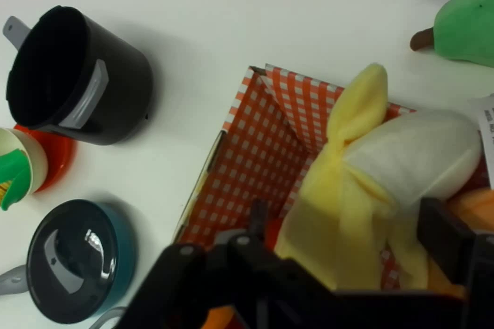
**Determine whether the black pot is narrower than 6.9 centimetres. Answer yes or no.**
No

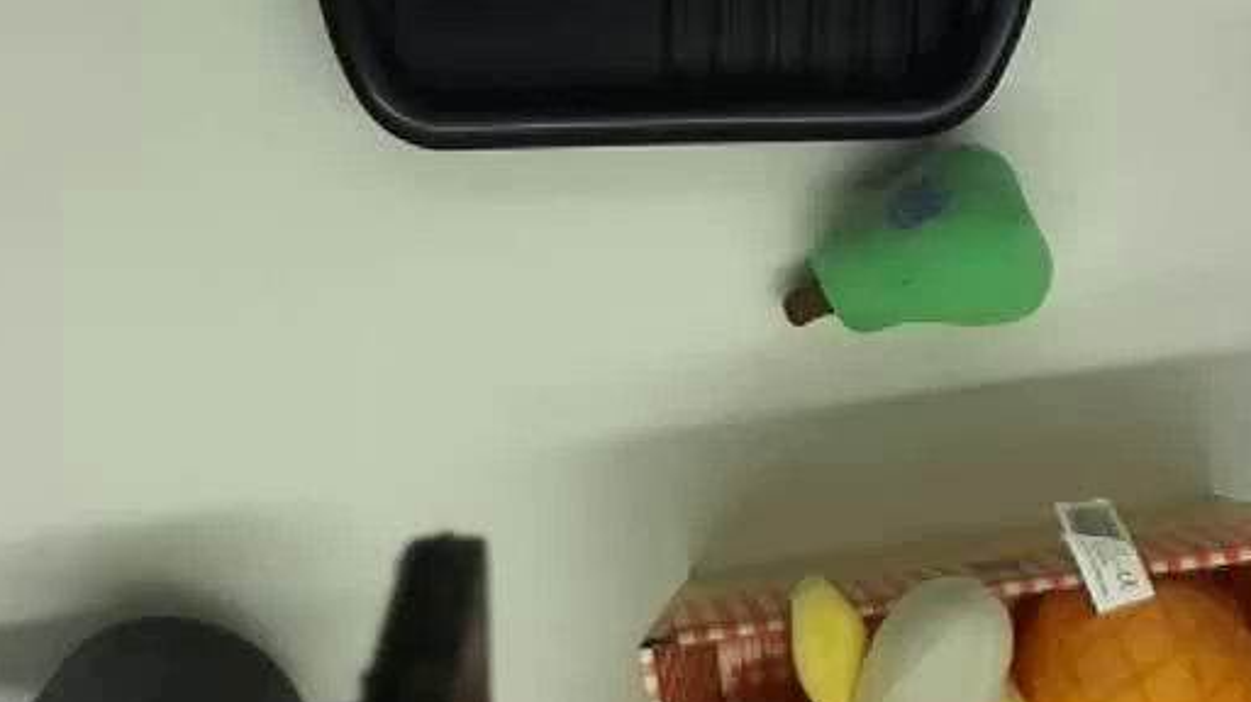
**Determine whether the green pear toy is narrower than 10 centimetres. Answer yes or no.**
Yes

